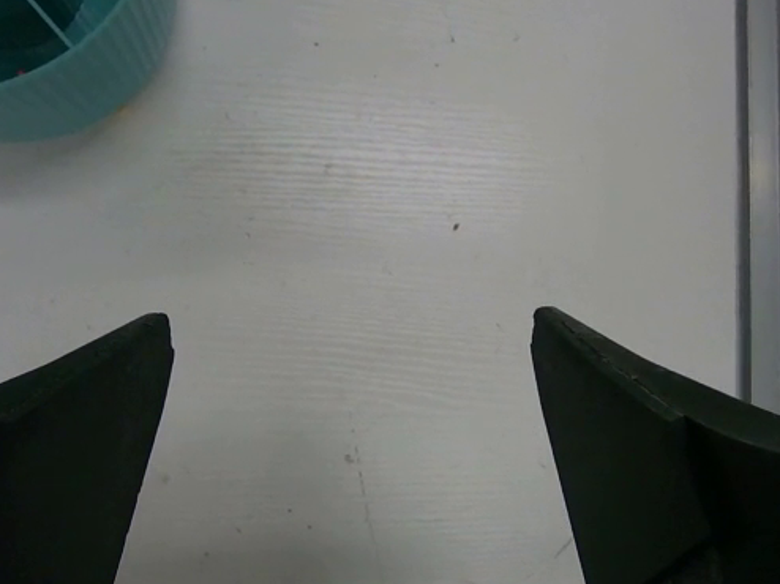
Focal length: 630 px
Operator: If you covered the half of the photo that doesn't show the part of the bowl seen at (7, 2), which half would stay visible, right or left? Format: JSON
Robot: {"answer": "left"}
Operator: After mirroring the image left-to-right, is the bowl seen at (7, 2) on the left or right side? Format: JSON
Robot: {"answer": "right"}
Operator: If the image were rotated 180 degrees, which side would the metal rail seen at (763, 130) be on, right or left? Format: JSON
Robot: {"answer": "left"}
